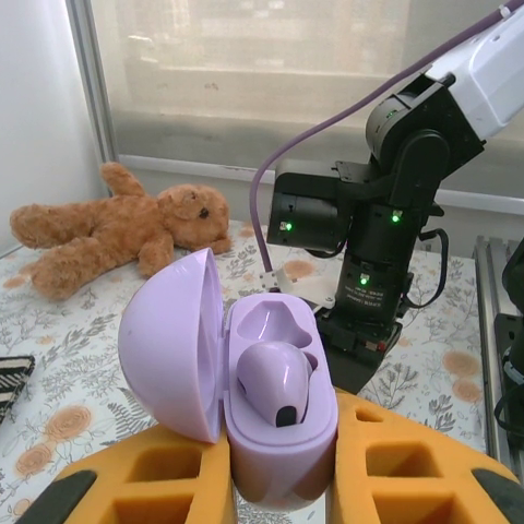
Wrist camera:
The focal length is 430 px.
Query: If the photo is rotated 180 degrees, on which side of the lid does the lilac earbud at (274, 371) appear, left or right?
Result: left
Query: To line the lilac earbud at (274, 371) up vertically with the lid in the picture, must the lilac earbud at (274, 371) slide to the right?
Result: no
